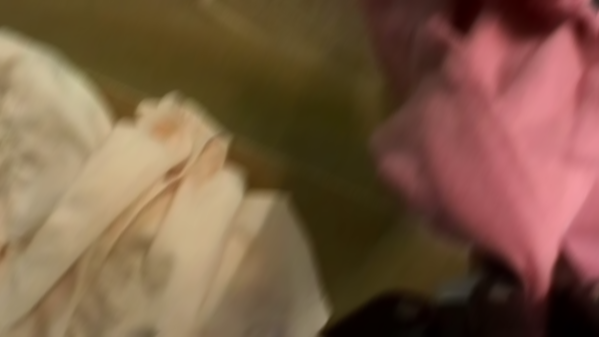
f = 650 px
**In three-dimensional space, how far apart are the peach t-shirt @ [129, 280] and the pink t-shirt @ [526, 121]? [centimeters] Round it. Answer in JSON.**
{"answer_cm": 25}

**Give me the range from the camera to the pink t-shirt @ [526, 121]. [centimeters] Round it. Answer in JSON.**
{"answer_cm": 14}

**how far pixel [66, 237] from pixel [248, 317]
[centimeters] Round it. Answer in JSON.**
{"answer_cm": 10}

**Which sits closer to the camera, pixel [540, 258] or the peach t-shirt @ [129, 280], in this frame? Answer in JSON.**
{"answer": "pixel [540, 258]"}

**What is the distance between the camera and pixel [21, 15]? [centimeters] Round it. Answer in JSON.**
{"answer_cm": 45}

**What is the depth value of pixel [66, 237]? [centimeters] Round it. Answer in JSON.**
{"answer_cm": 33}

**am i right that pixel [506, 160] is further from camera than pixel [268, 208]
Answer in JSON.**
{"answer": false}

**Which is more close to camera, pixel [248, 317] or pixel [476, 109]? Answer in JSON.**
{"answer": "pixel [476, 109]"}

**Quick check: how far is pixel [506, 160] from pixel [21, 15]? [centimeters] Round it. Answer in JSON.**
{"answer_cm": 39}

